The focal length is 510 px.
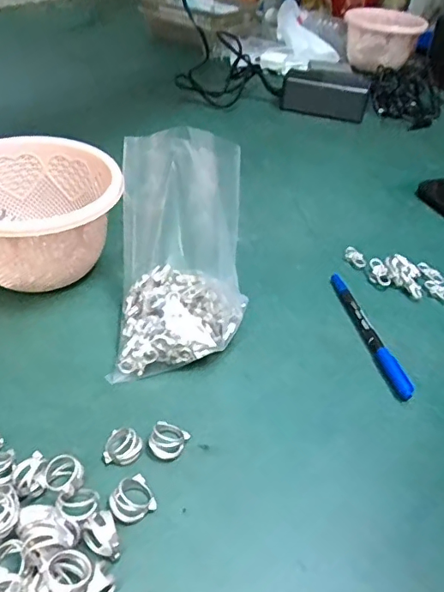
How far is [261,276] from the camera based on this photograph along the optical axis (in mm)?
477

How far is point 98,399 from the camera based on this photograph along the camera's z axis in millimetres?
359

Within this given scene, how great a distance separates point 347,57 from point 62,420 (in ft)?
2.881

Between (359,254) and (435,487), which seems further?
(359,254)

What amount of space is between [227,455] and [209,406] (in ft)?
0.131

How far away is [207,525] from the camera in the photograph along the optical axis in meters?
0.297

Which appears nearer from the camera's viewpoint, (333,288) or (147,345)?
(147,345)

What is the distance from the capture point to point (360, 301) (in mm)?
452

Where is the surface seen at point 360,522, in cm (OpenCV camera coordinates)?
(8.4, 13.7, 31.2)

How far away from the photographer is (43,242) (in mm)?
381

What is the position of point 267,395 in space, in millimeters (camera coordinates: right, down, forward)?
(34, 73, 382)

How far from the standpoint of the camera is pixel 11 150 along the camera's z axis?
1.495 ft

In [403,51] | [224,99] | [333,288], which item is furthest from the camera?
[403,51]

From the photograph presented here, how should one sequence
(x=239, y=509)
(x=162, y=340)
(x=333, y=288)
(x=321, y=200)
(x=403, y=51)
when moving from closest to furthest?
(x=239, y=509) → (x=162, y=340) → (x=333, y=288) → (x=321, y=200) → (x=403, y=51)

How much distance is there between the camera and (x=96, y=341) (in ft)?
1.306

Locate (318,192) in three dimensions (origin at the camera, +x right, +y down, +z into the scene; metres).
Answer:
(0.113, -0.121, 0.607)

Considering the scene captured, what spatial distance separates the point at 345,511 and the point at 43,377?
0.225 m

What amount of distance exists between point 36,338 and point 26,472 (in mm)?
128

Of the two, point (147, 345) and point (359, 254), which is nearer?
point (147, 345)

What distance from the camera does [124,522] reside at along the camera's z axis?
0.289m

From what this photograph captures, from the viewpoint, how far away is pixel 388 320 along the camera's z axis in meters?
0.439

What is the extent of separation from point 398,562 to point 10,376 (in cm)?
28.0

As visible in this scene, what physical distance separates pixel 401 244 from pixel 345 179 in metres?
0.146
